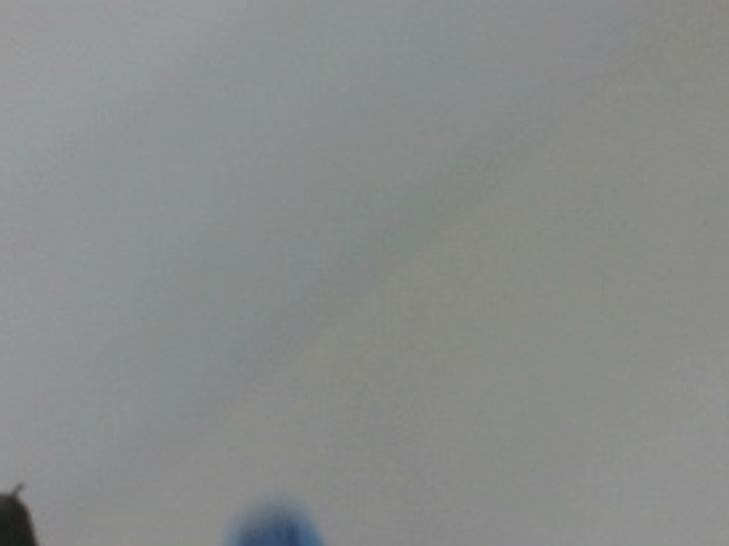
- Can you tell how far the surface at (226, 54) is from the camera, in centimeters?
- around 56.7 cm
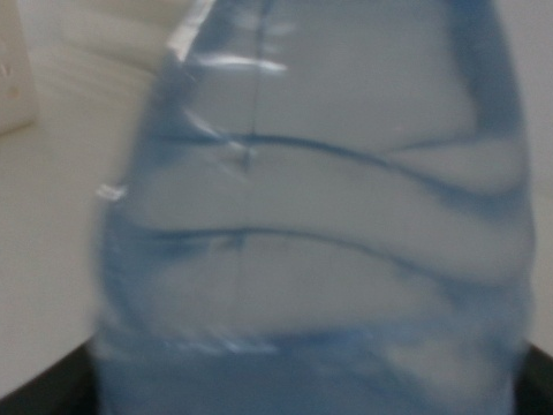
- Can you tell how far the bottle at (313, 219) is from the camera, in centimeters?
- around 24.8 cm
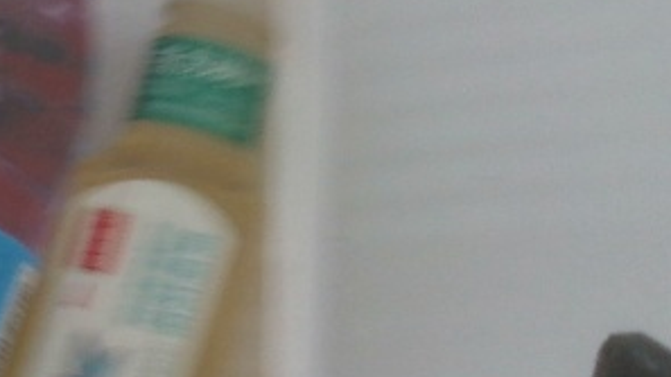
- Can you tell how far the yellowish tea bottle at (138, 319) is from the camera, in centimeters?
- around 25.4 cm
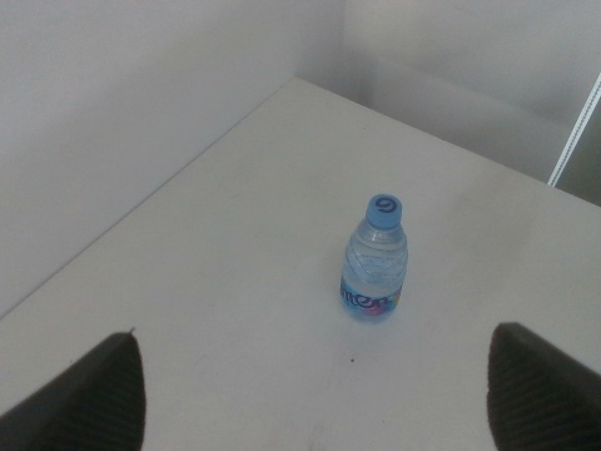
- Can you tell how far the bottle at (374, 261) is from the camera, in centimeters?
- around 54.0 cm
